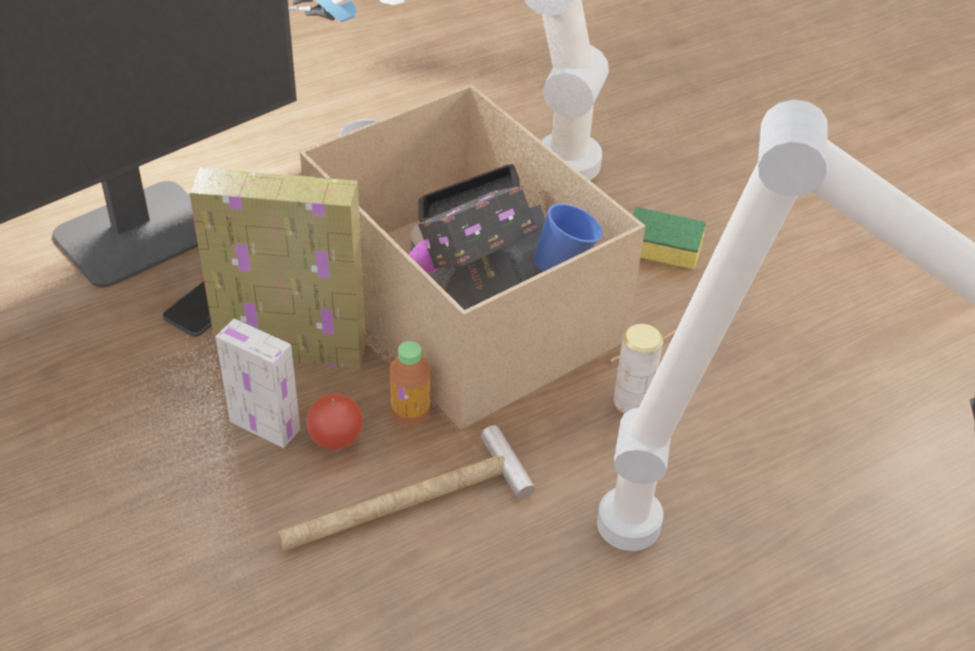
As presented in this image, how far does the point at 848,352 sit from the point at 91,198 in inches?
47.67

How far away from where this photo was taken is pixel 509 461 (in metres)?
1.663

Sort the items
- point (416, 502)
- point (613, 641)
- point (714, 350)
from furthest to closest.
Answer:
point (416, 502) > point (613, 641) > point (714, 350)

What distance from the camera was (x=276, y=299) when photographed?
1727 mm

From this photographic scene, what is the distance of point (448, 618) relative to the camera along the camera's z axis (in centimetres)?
152.4

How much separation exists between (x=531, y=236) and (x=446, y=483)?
0.389 m

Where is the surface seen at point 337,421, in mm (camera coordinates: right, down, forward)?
(-195, 126, 1657)

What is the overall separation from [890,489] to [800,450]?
0.413 feet

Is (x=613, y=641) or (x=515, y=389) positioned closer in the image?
(x=613, y=641)

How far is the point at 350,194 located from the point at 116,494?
0.489m

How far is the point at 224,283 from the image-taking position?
1713 mm

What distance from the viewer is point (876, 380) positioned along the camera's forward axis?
182.4 centimetres

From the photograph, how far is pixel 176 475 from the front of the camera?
5.458 ft

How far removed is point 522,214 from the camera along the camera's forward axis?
1716 mm

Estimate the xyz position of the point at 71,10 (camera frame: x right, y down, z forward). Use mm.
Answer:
(-555, -420, 1695)

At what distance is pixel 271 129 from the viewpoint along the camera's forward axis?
86.73 inches

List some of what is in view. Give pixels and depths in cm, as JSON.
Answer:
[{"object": "can", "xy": [637, 365], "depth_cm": 168.5}, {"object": "box", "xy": [477, 228], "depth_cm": 168.3}]

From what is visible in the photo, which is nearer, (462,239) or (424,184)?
(462,239)
